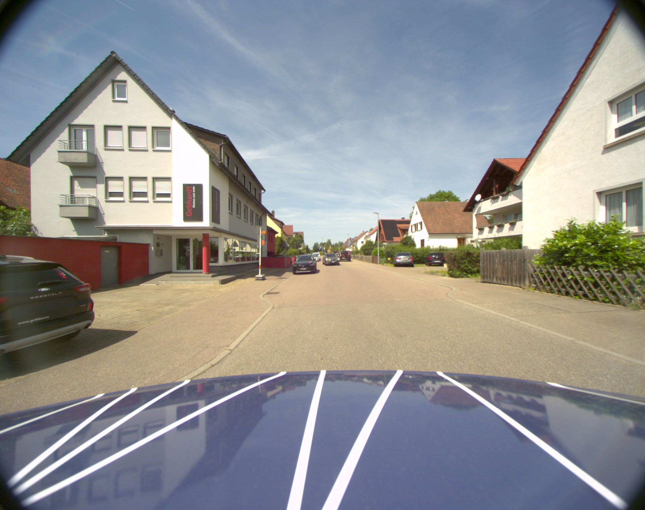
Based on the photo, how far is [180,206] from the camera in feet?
40.2

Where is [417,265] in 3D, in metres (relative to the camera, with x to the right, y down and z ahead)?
(10.30, 0.91, 25.01)

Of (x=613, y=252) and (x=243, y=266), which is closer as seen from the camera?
(x=613, y=252)

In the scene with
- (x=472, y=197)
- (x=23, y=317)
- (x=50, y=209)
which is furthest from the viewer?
(x=472, y=197)

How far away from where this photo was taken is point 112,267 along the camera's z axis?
10.6 metres

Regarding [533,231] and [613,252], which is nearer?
[613,252]

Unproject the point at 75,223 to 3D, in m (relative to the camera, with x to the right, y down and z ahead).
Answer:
(-13.29, -1.79, 12.14)

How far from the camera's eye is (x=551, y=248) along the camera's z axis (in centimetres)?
680

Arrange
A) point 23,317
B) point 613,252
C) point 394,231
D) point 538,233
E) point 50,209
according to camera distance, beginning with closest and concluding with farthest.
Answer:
point 23,317 → point 613,252 → point 538,233 → point 50,209 → point 394,231

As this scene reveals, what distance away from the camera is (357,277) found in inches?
608

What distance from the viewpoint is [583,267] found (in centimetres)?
604

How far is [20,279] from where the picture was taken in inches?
137

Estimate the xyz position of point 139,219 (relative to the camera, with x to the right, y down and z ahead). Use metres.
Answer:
(-10.00, -2.05, 12.31)

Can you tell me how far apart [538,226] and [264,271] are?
18.2 meters

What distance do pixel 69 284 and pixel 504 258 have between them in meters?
12.3

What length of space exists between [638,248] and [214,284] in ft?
47.5

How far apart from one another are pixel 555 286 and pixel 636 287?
1.41 meters

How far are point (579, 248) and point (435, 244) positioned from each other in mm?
26852

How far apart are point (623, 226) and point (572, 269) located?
84.6 inches

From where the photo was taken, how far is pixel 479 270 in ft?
37.0

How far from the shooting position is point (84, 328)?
3942mm

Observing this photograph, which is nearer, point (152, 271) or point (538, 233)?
point (538, 233)

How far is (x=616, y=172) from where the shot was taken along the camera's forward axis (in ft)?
21.9
